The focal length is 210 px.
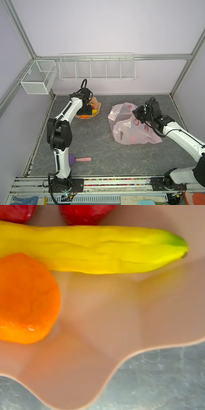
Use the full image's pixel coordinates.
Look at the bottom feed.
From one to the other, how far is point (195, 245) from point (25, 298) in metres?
0.114

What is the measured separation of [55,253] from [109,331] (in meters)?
0.066

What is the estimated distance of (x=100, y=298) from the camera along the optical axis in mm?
176

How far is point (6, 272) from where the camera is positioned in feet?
0.416

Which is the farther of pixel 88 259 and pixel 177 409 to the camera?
pixel 177 409

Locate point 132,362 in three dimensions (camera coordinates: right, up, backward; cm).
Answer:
(2.6, -4.8, -21.4)

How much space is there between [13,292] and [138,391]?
154mm

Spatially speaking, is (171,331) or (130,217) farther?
(130,217)

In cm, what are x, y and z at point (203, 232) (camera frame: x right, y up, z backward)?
(5.9, 4.4, -16.0)

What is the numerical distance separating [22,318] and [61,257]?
5.4 centimetres

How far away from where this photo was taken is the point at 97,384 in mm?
143

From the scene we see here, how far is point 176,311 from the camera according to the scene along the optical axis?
6.24 inches

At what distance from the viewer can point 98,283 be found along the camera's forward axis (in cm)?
17.8

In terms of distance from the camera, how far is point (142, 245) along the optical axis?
0.151m

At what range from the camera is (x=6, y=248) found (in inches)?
5.71

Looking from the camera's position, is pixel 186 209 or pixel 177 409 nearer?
pixel 186 209

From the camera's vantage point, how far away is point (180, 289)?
0.534 ft
